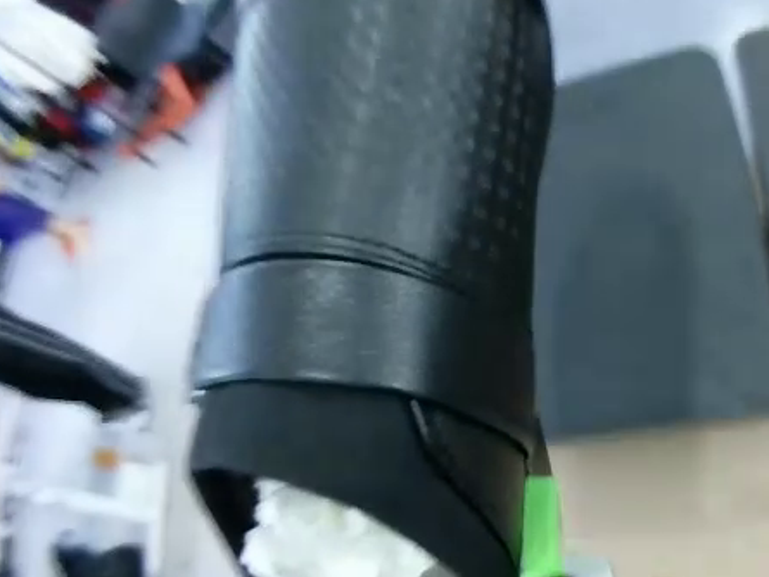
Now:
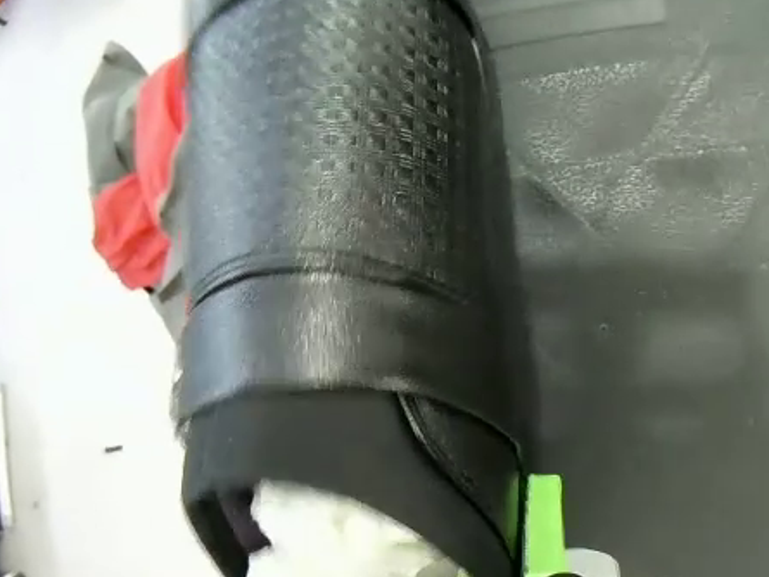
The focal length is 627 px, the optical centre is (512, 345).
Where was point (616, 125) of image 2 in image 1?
[600, 158]
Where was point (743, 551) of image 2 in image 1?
[675, 354]
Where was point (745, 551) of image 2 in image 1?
[676, 354]
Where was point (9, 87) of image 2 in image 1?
[192, 202]
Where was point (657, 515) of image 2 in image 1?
[628, 335]
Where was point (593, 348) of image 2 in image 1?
[594, 254]
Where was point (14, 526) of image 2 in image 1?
out of view
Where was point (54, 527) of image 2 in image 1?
out of view
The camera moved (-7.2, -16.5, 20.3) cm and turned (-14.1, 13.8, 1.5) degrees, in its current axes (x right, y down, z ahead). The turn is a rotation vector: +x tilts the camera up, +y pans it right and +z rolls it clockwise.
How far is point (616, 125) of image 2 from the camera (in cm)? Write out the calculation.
Match in image 1: (600, 158)
Lens distortion: too large to triangulate
Depth ≈ 17.8 cm
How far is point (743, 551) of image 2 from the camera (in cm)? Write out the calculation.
Match in image 1: (675, 354)
Lens distortion: too large to triangulate
Depth ≈ 19.6 cm
